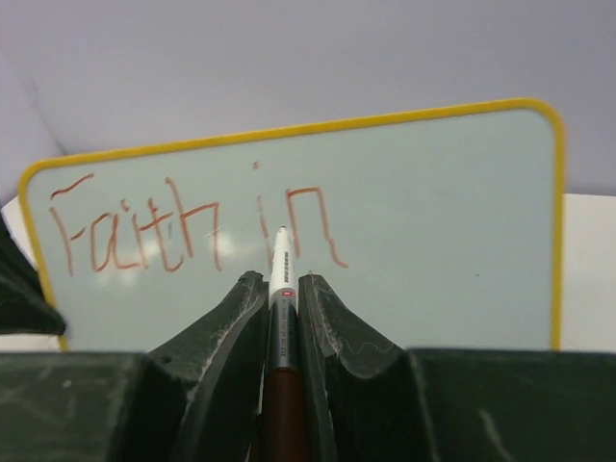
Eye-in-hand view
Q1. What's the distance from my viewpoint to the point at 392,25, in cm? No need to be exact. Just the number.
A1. 50

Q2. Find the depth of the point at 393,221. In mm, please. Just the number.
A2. 264

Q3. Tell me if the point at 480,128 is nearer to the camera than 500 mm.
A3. Yes.

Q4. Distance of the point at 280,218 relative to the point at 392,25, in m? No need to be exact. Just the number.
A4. 0.35

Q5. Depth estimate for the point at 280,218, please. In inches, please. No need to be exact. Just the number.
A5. 11

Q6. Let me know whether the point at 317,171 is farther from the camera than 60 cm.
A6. No.

